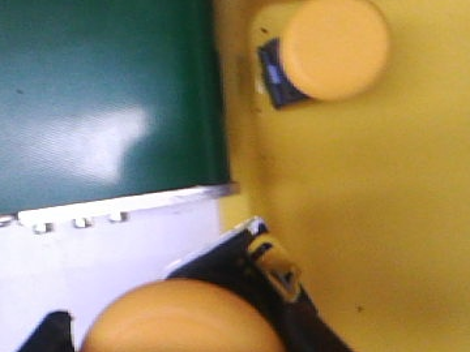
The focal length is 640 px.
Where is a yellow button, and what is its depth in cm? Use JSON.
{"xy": [336, 38], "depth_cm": 22.3}
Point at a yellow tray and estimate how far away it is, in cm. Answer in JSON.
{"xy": [431, 197], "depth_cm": 29.9}
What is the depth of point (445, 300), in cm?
30.0
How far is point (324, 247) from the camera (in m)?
0.30
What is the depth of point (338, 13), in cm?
22.3
